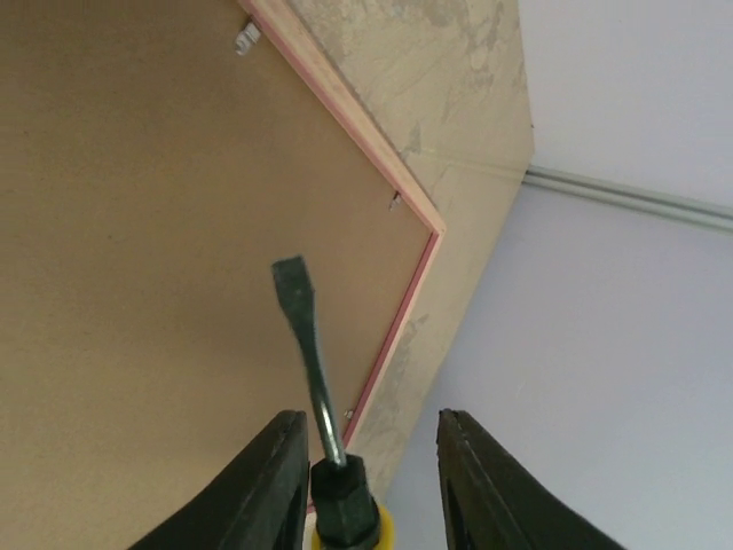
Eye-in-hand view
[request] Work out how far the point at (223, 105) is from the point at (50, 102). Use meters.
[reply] 0.075
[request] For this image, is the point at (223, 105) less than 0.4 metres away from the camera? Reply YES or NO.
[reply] YES
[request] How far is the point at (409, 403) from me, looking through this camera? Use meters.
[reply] 0.642
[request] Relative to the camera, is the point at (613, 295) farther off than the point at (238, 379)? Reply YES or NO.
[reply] YES
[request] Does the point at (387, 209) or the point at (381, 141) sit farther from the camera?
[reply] point at (387, 209)
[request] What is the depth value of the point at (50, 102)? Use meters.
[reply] 0.156
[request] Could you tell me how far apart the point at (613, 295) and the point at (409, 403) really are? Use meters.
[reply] 0.373
